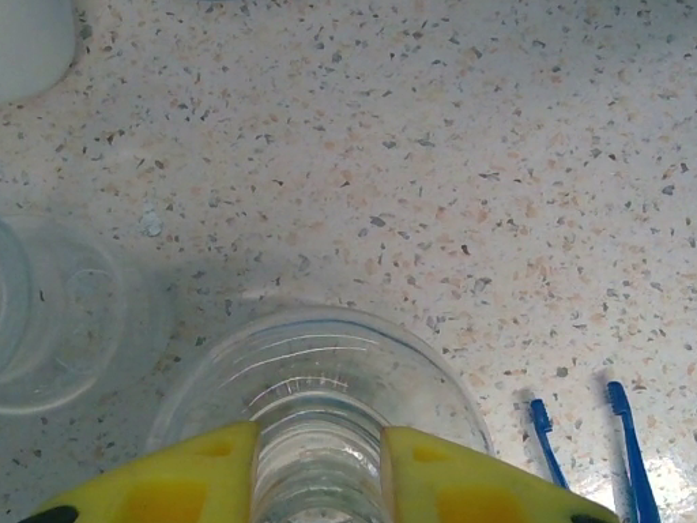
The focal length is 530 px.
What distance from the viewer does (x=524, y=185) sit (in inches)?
6.96

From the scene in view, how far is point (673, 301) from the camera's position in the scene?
0.573 feet

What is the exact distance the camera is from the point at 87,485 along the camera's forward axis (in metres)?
0.066

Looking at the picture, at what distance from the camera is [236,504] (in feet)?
0.216

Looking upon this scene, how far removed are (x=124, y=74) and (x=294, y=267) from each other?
3.42 inches

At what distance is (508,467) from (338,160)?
11.9 cm

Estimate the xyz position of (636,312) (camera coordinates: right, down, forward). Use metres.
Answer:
(0.091, 0.016, 0.173)

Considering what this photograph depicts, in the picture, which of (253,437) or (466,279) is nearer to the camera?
(253,437)

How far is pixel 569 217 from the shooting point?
0.176m

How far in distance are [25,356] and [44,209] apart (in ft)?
0.295

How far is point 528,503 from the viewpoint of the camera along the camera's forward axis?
69 mm

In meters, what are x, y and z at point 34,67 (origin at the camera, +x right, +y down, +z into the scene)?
(-0.093, -0.057, 0.150)

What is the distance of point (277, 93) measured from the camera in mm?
175

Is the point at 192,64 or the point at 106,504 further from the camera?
the point at 192,64

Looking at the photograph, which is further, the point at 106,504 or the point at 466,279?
the point at 466,279

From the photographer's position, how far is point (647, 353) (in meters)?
0.171
